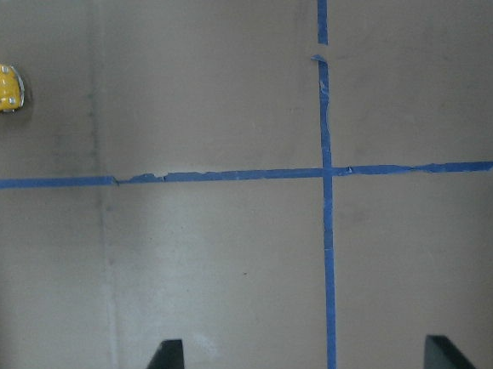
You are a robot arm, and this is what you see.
1. side-to-side offset of the car from fingertips
I need it in millimeters. Format: JSON Use signs: + is left.
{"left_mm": 291}
2. Along the direction of approach, how far does the car lie ahead of the tips? I need it in millimeters. Format: JSON
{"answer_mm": 272}
3. From what the wrist cam shows, up or down to be dead-on the car? Format: JSON
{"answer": "up"}
